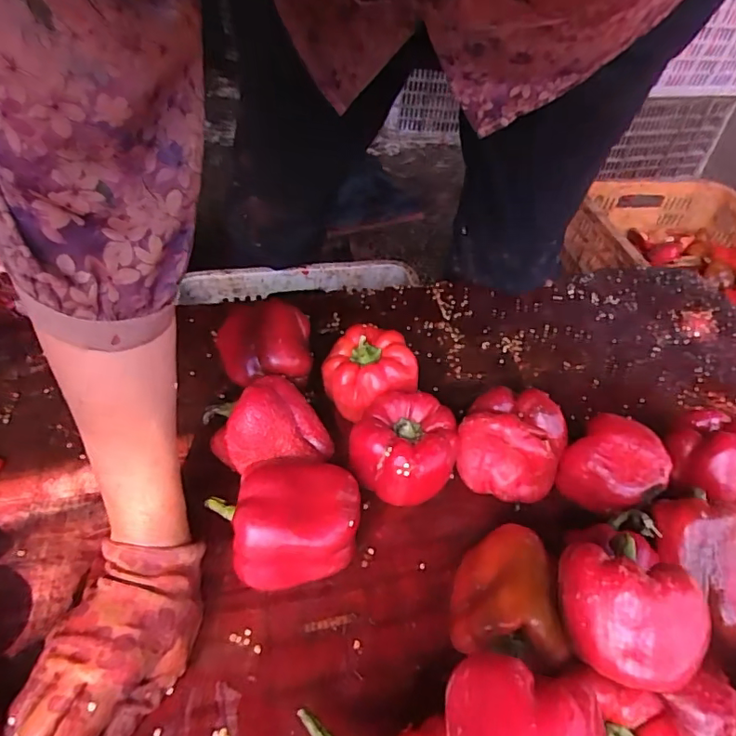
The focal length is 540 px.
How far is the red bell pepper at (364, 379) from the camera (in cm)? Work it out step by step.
Opposite edges: (324, 390), (407, 345)
Physical span ≈ 8.9 cm
Span in pixels = √((407 - 324)² + (390 - 345)²) = 94 px
Distance from the camera = focal length × physical span / span in pixels = 540 × 8.9 / 94 = 51.1 cm
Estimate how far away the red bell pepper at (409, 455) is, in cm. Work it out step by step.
Opposite edges: (402, 391), (402, 506)
Physical span ≈ 9.8 cm
Span in pixels = 506 - 391 = 115 px
Distance from the camera = focal length × physical span / span in pixels = 540 × 9.8 / 115 = 46.0 cm
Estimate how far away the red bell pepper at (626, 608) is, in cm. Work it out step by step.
Opposite edges: (634, 533), (634, 689)
Physical span ≈ 8.9 cm
Span in pixels = 689 - 533 = 156 px
Distance from the camera = focal length × physical span / span in pixels = 540 × 8.9 / 156 = 30.8 cm
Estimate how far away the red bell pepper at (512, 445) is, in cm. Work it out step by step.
Opposite edges: (507, 387), (507, 502)
Physical span ≈ 9.7 cm
Span in pixels = 502 - 387 = 115 px
Distance from the camera = focal length × physical span / span in pixels = 540 × 9.7 / 115 = 45.5 cm
